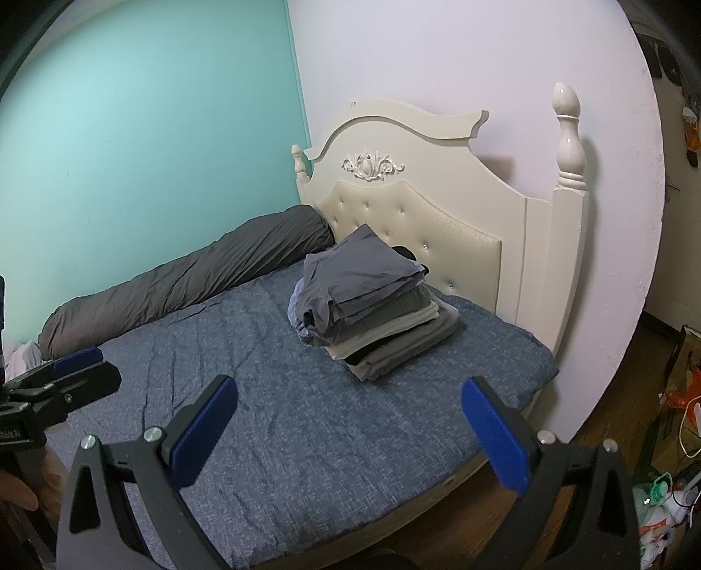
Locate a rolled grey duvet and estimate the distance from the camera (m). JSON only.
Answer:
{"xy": [189, 285], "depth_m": 1.063}

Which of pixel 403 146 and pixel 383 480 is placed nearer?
pixel 383 480

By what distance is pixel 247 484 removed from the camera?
38.7 cm

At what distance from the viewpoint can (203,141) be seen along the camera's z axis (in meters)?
1.11

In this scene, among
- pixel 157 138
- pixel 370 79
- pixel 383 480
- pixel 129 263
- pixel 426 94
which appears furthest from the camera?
pixel 129 263

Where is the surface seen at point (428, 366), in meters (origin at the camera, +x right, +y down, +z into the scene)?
(0.172, 0.142, 0.564)

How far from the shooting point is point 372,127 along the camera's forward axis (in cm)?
76.6

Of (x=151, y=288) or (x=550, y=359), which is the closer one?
(x=550, y=359)

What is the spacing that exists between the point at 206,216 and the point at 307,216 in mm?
579

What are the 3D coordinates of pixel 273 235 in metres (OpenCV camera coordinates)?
(-0.356, -0.303, 1.187)

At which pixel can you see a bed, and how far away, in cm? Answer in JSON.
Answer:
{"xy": [307, 439], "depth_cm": 47.0}

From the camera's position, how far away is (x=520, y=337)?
21.74 inches

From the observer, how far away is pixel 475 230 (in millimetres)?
610

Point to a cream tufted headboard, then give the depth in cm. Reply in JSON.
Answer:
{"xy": [438, 228], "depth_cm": 70.9}

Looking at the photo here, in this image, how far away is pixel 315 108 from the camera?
1.20 m

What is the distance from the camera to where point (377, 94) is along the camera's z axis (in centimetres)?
81.8

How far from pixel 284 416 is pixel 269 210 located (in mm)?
1245

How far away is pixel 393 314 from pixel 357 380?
0.575ft

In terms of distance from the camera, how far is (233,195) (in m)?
1.32

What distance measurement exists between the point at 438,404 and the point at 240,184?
4.669 feet
